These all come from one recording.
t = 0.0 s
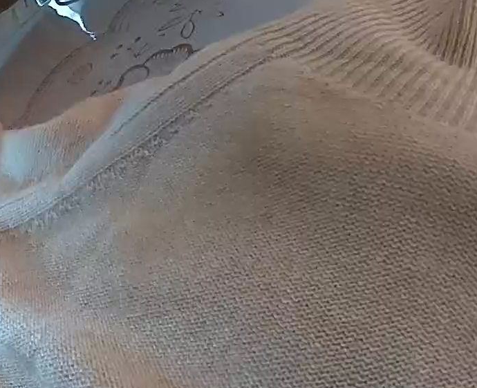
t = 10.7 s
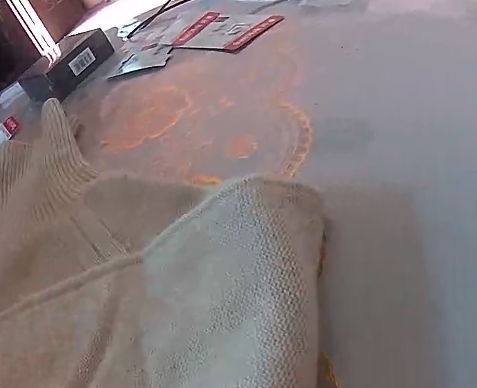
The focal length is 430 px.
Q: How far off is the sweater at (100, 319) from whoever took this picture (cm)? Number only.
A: 22.1
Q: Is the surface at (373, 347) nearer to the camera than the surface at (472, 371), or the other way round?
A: surface at (472, 371)
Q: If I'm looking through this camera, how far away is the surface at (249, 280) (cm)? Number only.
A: 18.0
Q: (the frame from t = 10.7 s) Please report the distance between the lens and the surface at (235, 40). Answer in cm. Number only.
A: 44.2
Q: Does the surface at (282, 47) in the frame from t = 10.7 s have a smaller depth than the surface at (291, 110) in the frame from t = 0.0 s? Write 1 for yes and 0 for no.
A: 0
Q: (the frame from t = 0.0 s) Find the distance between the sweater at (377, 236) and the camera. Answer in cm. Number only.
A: 12.1
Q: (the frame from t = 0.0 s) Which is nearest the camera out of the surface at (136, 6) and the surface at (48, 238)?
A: surface at (48, 238)
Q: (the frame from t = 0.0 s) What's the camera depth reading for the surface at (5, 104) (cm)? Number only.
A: 32.3
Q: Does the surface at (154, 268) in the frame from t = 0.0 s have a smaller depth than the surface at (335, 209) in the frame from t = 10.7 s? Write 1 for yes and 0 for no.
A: 1
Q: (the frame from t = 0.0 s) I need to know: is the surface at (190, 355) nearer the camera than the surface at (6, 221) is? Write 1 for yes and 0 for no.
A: 1
